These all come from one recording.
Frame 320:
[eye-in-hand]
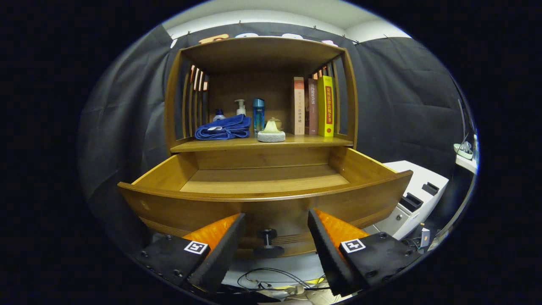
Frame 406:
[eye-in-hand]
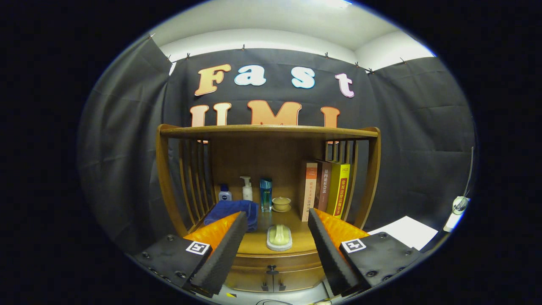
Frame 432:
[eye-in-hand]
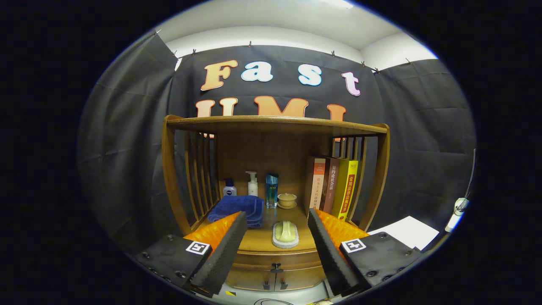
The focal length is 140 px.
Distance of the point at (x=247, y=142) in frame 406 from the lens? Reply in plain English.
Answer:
Roughly 62.9 cm.
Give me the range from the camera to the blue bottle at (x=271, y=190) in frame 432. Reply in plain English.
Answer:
The camera is 59.3 cm from the blue bottle at (x=271, y=190) in frame 432.
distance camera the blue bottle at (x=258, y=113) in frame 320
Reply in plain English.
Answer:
Roughly 61.3 cm.
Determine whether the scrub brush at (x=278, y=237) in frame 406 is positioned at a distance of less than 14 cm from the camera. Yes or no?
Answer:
No
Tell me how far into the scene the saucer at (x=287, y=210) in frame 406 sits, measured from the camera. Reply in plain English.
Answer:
59.2 cm or so.
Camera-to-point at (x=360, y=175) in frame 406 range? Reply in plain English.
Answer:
It's about 90.1 cm away.
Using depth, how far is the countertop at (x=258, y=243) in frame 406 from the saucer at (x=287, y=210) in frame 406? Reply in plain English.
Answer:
25.7 cm
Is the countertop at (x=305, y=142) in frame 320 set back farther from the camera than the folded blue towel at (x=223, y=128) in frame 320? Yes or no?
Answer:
No
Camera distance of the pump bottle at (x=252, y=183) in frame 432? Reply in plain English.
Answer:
Roughly 60.3 cm.
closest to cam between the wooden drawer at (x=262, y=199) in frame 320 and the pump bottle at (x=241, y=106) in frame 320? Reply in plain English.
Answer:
Should be the wooden drawer.
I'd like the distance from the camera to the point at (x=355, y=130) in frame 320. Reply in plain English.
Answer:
Roughly 35.9 cm from the viewpoint.
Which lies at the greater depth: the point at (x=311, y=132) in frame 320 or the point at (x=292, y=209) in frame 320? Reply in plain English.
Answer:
The point at (x=311, y=132) in frame 320, I'd say.
